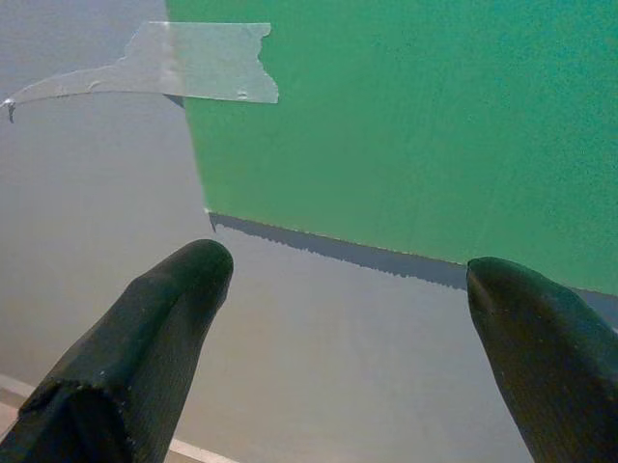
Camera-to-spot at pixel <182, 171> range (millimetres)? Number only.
312
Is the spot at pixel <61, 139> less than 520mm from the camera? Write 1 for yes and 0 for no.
1
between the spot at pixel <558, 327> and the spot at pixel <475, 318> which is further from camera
spot at pixel <475, 318>
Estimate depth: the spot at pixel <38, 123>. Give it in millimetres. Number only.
336
